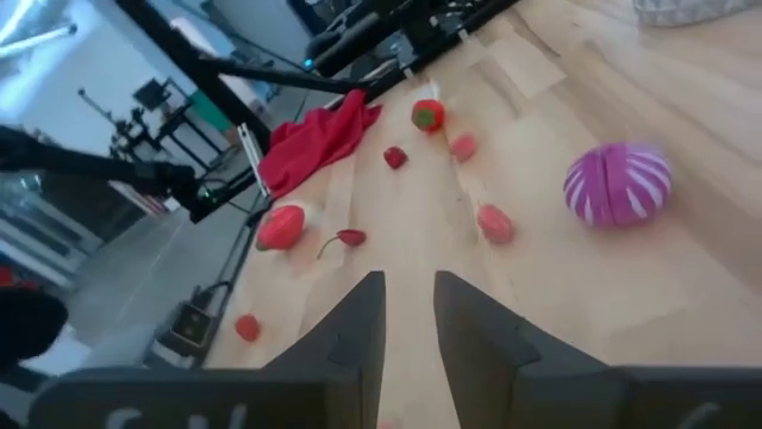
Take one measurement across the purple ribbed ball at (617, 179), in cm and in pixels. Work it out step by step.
Actual size ≈ 4.8 cm
Edges: (617, 143), (617, 225)
Size in the image = 225 − 143 = 82 px
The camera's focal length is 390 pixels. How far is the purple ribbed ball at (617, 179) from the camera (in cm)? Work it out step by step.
Depth = focal length × actual size / size in the image = 390 × 4.8 / 82 = 22.8 cm
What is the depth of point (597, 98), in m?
0.330
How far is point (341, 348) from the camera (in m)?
0.063
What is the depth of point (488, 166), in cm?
35.8
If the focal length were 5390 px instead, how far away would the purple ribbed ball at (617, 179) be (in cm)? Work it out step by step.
Depth = focal length × actual size / size in the image = 5390 × 4.8 / 82 = 315.5 cm
